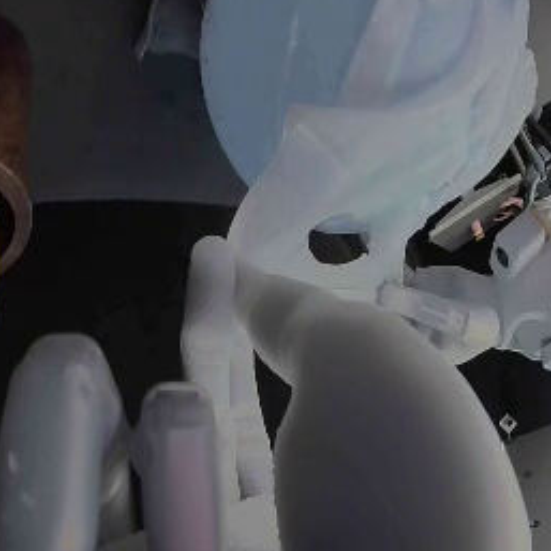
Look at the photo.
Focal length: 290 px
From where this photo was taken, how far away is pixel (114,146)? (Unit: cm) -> Around 24.2cm.
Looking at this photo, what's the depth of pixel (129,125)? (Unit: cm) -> Around 23.5cm.
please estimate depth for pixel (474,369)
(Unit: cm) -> Around 233.9cm.
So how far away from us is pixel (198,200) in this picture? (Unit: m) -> Around 0.366m.
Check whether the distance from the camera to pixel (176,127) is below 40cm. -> Yes.
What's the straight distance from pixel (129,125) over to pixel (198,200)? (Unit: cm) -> Around 13.8cm.
